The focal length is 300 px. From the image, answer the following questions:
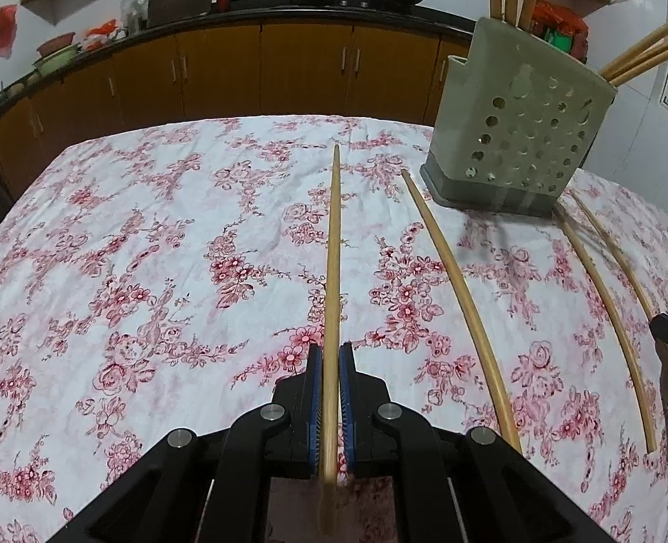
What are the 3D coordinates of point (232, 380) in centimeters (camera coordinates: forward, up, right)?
(12.0, -4.7, -4.4)

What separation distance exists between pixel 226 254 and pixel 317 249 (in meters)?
0.053

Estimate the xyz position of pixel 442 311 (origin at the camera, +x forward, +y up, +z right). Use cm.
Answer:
(15.2, -2.1, 5.8)

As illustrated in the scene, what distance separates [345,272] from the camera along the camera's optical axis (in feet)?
0.542

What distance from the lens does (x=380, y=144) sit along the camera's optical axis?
0.887 feet

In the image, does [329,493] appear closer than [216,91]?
Yes

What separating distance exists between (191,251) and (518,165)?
0.777ft

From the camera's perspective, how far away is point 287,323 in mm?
142

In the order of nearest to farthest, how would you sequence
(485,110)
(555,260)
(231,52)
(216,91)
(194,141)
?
(485,110)
(555,260)
(194,141)
(231,52)
(216,91)

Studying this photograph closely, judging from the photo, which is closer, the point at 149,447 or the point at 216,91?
the point at 149,447

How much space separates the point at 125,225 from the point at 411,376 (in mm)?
209

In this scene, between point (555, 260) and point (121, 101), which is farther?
point (121, 101)

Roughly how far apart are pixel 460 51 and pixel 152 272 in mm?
1458

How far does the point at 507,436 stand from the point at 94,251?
10.50 inches

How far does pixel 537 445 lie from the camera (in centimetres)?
10.3

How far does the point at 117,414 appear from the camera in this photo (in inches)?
3.92

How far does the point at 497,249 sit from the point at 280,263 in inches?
5.78

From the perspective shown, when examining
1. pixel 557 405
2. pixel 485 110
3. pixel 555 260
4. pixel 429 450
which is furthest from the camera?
pixel 555 260

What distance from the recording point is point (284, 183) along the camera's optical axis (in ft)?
0.710

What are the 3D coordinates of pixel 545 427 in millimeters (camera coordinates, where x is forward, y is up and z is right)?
(109, -78, 107)

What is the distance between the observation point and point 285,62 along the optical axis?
1.055 metres

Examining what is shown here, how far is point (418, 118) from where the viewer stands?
1.276 metres

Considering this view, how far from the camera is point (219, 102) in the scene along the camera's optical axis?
46.01 inches
